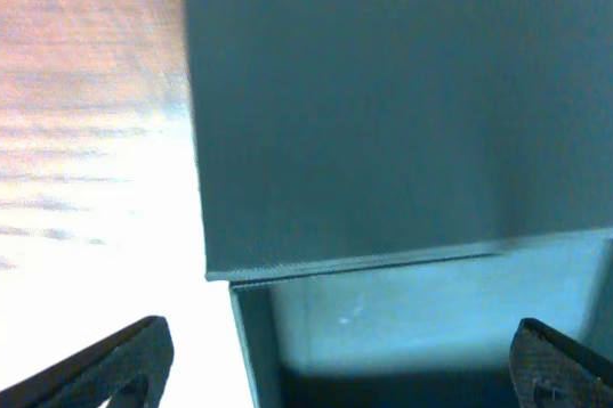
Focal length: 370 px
The Euclidean distance from the gripper fingertips to the lid at <422, 129> is 5.9 cm.
